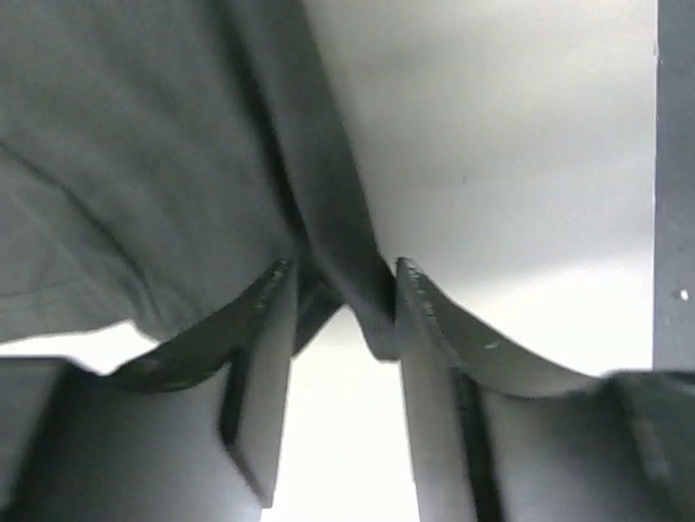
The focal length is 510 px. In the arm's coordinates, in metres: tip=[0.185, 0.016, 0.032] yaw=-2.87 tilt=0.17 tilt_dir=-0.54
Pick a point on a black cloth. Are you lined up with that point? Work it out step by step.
Black cloth: pixel (131, 142)
Where the gripper would land: (351, 231)
Gap right in the picture: about -0.066 m
Gap up in the picture: about 0.028 m
Picture right, in the arm's axes = (cos(yaw), sin(yaw)) = (cos(-2.87), sin(-2.87)) = (-0.963, -0.268)
Picture up, in the arm's axes = (-sin(yaw), cos(yaw)) = (0.268, -0.963)
Move = gap right * picture right + gap up * picture up = -0.066 * (-0.963, -0.268) + 0.028 * (0.268, -0.963) = (0.071, -0.009) m
Target = tip + move = (0.185, 0.016) + (0.071, -0.009) = (0.256, 0.007) m
Distance to move = sqrt(0.071^2 + (-0.009)^2) = 0.072 m
Lined up (within 0.02 m)? 0.072 >= 0.02, so no
